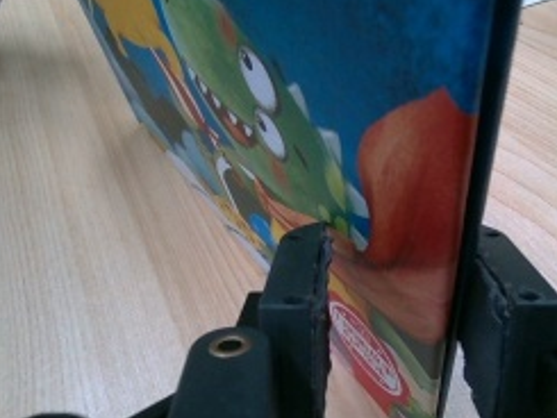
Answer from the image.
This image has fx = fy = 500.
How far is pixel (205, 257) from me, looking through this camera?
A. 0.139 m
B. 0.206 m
B. 0.206 m

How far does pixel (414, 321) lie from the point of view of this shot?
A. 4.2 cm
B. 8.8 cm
B. 8.8 cm

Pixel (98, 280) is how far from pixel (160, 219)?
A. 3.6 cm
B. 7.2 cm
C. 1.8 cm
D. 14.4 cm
A. 3.6 cm

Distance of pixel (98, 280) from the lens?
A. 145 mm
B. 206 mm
B. 206 mm

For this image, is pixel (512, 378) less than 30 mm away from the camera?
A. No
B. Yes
A. No

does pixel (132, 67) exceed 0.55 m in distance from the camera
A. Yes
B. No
B. No

